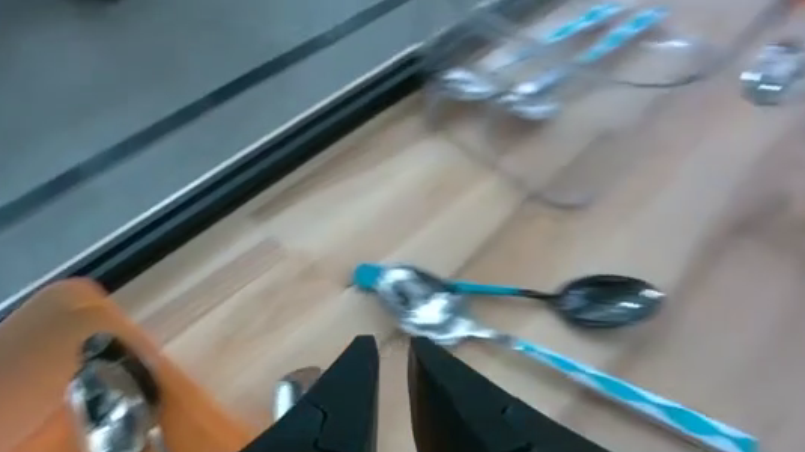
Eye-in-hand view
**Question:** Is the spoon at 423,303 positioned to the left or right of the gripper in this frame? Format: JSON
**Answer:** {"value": "right"}

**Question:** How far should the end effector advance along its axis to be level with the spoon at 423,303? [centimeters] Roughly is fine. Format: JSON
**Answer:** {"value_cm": 15}

